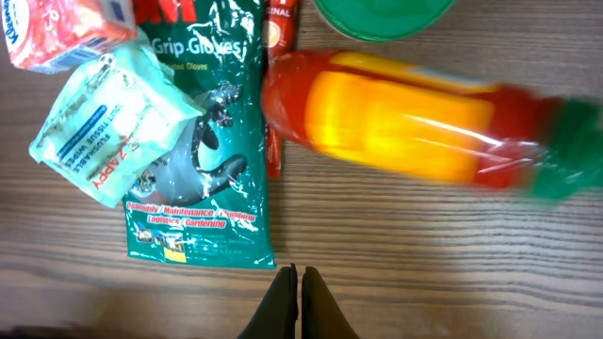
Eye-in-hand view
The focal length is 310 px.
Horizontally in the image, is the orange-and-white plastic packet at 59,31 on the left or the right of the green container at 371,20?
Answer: Left.
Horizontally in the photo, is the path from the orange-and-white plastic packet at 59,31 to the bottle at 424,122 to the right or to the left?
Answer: Right.
